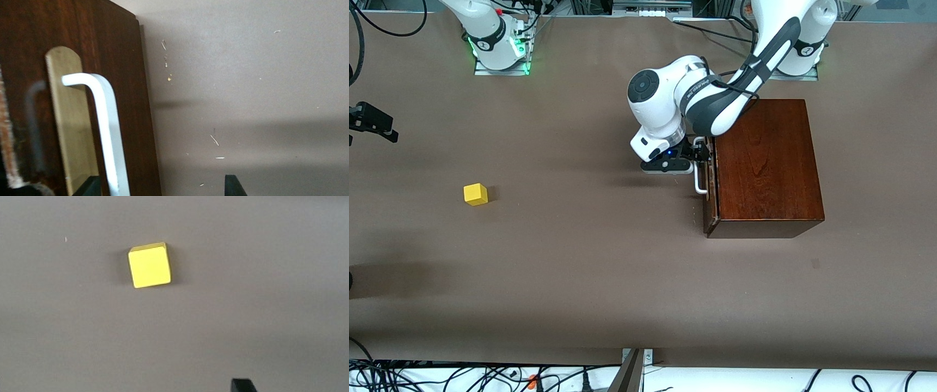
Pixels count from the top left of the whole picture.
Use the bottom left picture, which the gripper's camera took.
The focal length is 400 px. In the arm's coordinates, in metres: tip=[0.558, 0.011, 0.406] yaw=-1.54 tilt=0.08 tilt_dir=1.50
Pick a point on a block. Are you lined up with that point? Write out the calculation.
Block: pixel (149, 266)
Spot straight below the gripper: (154, 259)
Gap right in the image ≈ -0.007 m
Gap up in the image ≈ -0.008 m
Image right, in the arm's axes = (cos(yaw), sin(yaw)) = (cos(-1.54), sin(-1.54)) = (0.031, -1.000)
Image up, in the arm's axes = (-sin(yaw), cos(yaw)) = (1.000, 0.031)
Move = gap right × image right + gap up × image up = -0.007 × (0.031, -1.000) + (-0.008) × (1.000, 0.031) = (-0.008, 0.007) m
Goal = tip + move = (0.558, 0.011) + (-0.008, 0.007) = (0.550, 0.018) m
Length of the move = √((-0.008)² + 0.007²) = 0.011 m
Lined up (within 0.02 m)? 0.011 < 0.02, so yes
